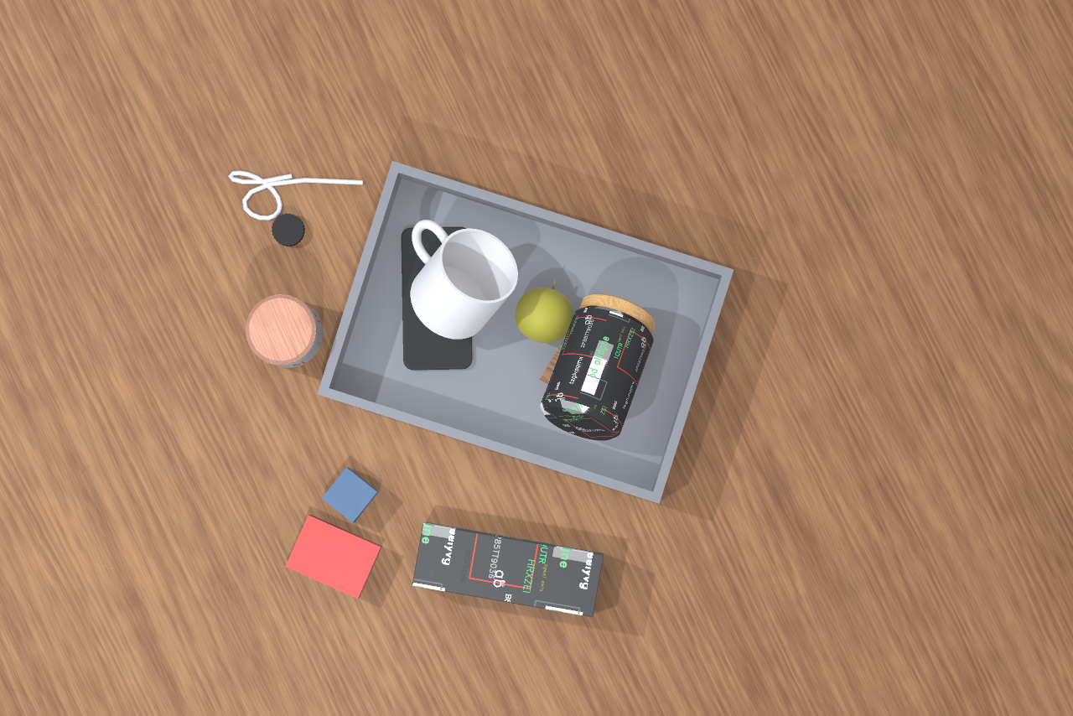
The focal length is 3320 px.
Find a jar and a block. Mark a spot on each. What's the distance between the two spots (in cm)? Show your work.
Jar: at (598, 367), depth: about 347.4 cm
Block: at (334, 556), depth: about 354.9 cm
Gap in the image plane: about 34.6 cm
Depth gap = 354.9 - 347.4 = 7.5 cm
Distance = sqrt(gap in the image plane^2 + depth gap^2) = sqrt(34.6^2 + 7.5^2) = 35.4 cm
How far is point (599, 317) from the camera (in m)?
3.496
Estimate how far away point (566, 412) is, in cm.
348.0
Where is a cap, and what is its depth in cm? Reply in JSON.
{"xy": [287, 230], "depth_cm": 358.2}
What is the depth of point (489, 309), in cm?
349.2
